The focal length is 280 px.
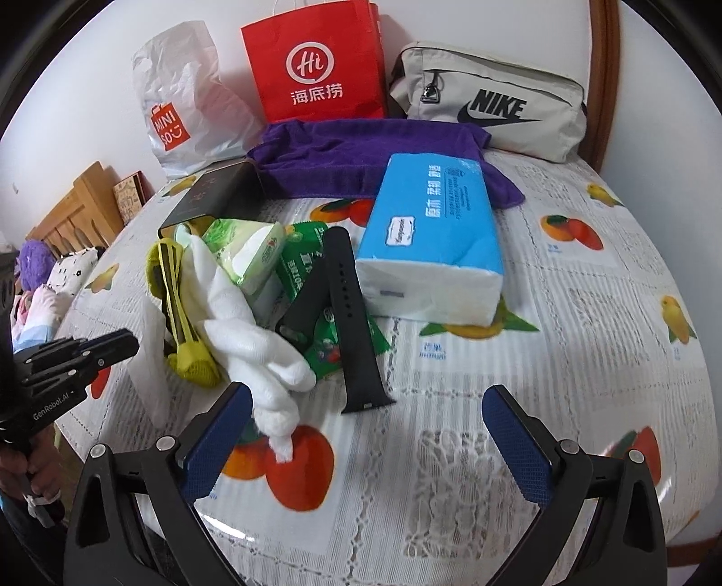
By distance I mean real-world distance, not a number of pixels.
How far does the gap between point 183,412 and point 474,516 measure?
0.203 metres

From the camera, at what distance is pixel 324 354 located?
0.178m

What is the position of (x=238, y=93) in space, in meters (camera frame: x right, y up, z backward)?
(-0.266, 0.441, -0.404)

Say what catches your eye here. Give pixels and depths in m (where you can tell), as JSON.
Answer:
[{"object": "blue tissue pack", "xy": [432, 234], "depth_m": 0.158}, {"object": "black watch strap", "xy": [356, 324], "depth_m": 0.175}, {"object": "mesh bag", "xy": [151, 361]}, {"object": "red paper bag", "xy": [316, 63]}, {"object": "yellow pouch", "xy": [173, 295], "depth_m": 0.138}, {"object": "white glove", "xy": [252, 333], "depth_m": 0.139}]

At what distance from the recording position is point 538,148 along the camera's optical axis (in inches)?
13.64

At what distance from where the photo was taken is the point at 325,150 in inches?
15.38

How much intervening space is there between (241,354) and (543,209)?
0.331 meters

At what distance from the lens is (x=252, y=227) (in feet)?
0.600

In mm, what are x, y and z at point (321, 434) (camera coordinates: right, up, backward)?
(-27, -76, -150)

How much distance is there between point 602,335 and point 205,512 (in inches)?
12.36

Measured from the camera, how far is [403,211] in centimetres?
17.7

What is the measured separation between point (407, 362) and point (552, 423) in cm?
10.5

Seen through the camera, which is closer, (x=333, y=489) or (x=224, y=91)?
(x=333, y=489)

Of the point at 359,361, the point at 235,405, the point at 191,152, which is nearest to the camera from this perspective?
the point at 235,405

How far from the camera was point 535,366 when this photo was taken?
0.158m

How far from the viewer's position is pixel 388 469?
0.134 metres

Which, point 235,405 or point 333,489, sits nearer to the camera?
point 235,405

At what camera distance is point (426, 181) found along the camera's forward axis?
7.72 inches
